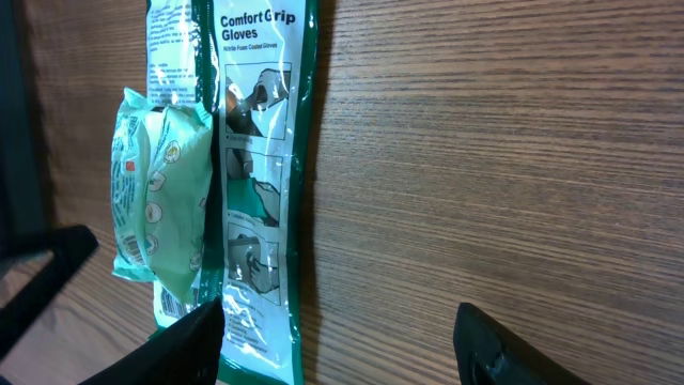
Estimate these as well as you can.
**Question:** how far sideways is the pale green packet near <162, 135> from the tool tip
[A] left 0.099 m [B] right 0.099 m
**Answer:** [A] left 0.099 m

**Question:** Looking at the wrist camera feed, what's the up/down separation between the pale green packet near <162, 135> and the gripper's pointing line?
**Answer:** up 0.020 m

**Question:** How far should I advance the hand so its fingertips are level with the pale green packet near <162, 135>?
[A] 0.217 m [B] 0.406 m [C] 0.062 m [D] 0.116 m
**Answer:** [D] 0.116 m

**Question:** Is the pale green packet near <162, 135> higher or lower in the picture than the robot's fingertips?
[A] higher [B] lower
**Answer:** [A] higher

